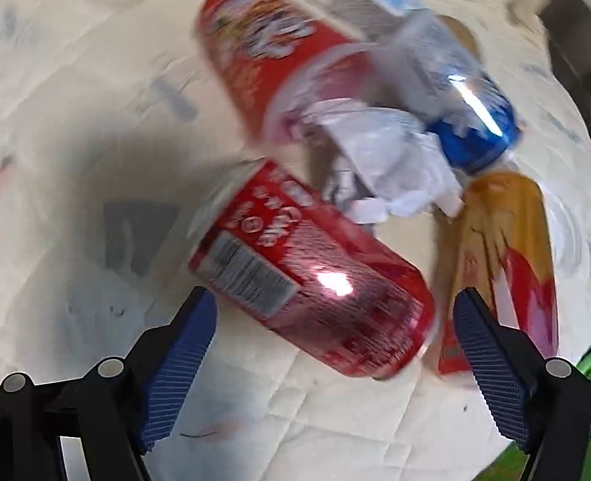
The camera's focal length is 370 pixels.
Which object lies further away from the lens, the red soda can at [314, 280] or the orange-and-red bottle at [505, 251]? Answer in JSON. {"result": "orange-and-red bottle"}
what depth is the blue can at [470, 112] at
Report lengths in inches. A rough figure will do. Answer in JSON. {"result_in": 8}
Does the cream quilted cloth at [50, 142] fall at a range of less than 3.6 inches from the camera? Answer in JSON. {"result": false}
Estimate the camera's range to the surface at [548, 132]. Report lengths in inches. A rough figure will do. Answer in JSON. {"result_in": 15}
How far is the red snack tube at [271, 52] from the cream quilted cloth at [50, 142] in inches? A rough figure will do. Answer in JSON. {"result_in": 6}
